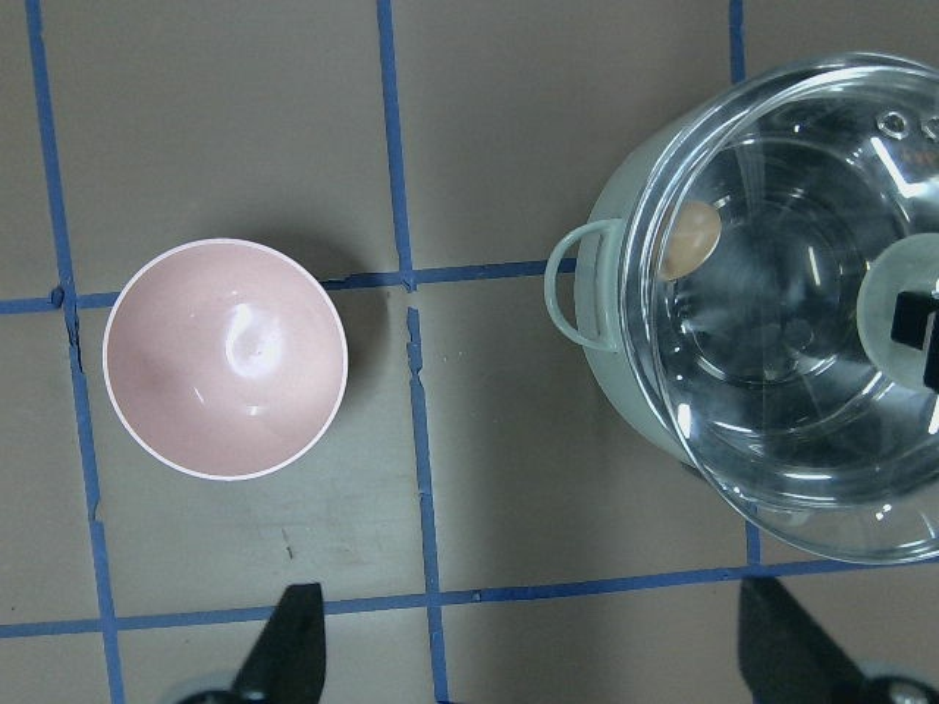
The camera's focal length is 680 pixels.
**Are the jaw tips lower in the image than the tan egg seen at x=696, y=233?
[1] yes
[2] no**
[1]

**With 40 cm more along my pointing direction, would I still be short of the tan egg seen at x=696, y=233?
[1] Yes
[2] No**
[2]

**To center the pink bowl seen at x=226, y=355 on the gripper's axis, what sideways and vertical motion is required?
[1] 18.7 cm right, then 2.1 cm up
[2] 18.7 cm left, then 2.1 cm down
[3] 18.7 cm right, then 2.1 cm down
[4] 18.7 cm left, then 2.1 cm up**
[4]

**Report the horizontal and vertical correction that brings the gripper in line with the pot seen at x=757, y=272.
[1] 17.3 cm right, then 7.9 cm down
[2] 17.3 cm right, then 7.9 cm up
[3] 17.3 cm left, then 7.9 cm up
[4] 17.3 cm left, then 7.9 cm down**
[2]

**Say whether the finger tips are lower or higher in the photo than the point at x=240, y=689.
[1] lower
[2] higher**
[2]

